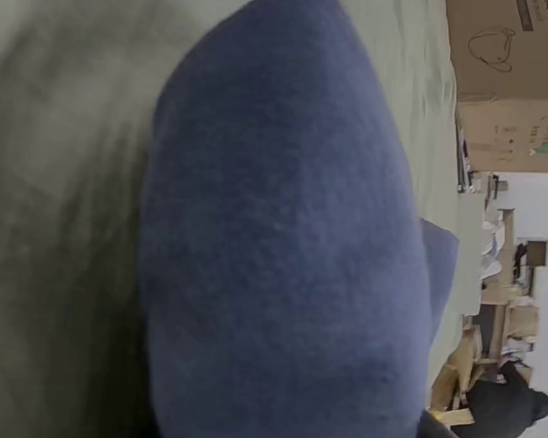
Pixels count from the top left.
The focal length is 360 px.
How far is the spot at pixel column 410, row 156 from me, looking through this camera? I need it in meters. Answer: It's 0.277 m away.
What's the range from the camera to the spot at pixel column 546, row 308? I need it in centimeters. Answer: Somewhere near 230.7 cm.
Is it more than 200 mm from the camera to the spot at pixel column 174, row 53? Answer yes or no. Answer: no
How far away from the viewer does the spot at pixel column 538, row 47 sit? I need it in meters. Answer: Roughly 0.644 m from the viewpoint.
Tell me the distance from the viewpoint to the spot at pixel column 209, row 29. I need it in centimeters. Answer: Somewhere near 8.9 cm.
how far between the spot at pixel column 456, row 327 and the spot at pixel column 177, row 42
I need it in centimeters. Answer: roughly 95.9 cm
